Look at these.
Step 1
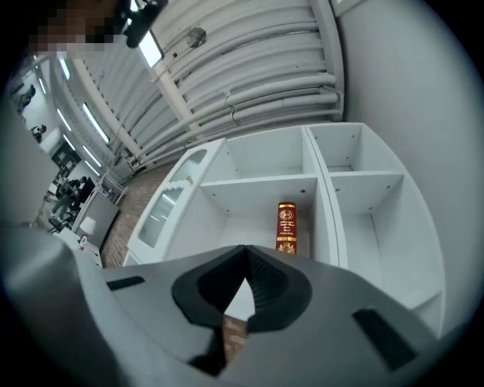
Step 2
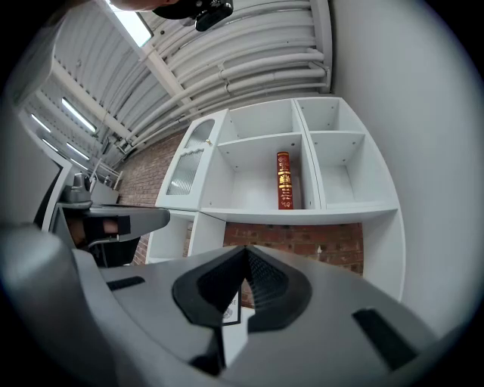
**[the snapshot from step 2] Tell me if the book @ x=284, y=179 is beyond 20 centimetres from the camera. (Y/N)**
Y

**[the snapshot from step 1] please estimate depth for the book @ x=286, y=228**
27 centimetres

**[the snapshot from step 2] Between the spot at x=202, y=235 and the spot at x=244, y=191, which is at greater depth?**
the spot at x=244, y=191

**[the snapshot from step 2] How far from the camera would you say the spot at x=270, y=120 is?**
64 centimetres

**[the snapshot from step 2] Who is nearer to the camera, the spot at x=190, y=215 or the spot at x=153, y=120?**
the spot at x=190, y=215

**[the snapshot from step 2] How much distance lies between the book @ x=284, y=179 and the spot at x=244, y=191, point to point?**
27 centimetres

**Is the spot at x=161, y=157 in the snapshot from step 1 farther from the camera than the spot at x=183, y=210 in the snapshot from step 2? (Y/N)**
Y

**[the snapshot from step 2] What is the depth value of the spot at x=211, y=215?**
46 centimetres

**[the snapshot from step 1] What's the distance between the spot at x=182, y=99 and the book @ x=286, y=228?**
188 centimetres

